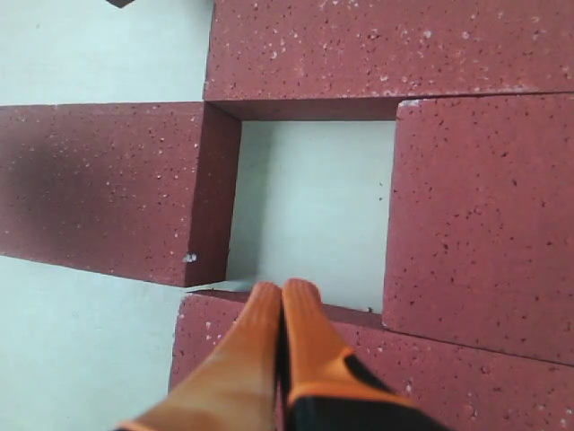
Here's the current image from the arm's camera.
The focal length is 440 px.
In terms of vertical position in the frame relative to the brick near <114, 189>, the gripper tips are further down.
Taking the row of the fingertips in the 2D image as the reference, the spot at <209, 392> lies below it.
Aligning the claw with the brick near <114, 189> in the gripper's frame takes 0.116 m left and 0.030 m down.
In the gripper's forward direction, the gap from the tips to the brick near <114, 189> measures 0.190 m.
